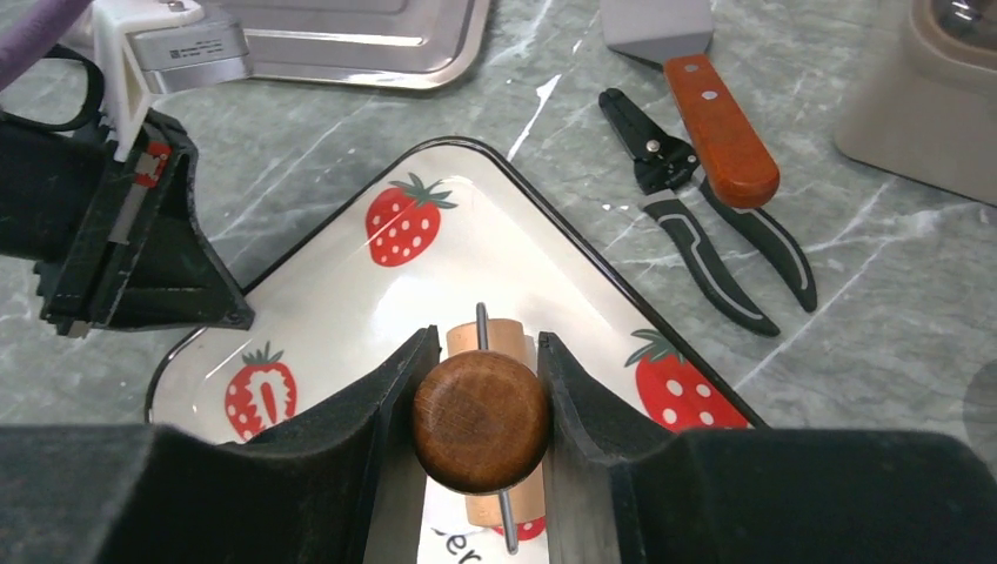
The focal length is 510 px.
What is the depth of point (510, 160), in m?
0.327
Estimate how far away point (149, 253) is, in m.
0.245
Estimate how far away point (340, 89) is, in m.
0.357
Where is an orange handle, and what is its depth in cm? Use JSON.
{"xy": [738, 165], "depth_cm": 21.0}
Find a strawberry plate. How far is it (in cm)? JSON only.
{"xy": [448, 240], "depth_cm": 31.5}
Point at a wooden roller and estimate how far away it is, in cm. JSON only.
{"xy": [482, 411], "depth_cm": 9.9}
